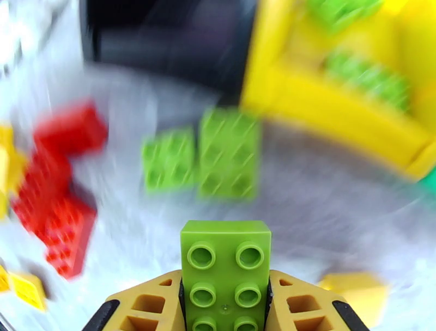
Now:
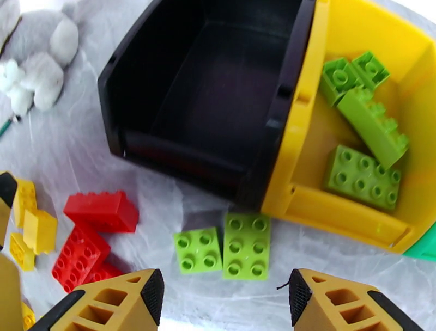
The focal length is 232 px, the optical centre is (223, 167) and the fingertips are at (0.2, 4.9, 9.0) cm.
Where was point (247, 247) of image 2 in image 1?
[225, 158]
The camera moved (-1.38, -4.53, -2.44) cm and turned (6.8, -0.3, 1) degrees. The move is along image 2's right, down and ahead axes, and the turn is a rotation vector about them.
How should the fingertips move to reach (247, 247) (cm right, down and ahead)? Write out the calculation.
Match in image 1: (225, 158)
Lens distortion: too large to triangulate
Depth ≈ 15.0 cm
Right of the camera ≈ 1.6 cm
Down from the camera ≈ 5.5 cm
Offset = (right, down, depth) − fingertips = (1.6, 5.5, 15.0) − (0.2, 4.9, 9.0) = (1.4, 0.6, 6.0) cm
Between the fingers? no
